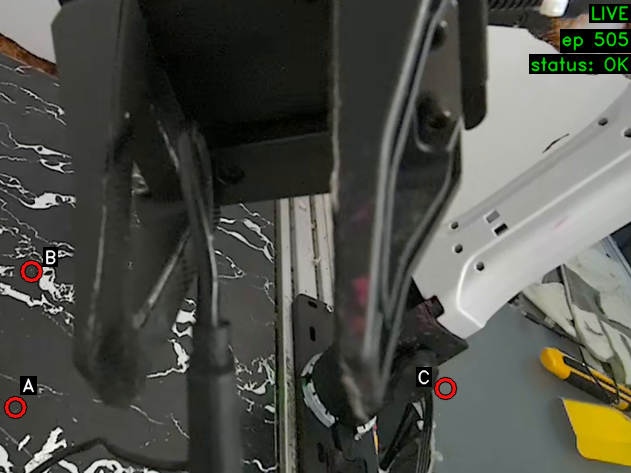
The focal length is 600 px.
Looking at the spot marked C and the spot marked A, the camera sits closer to the spot marked A.
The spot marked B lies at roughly 0.44 metres from the camera.
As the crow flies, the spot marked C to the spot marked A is 0.42 metres.
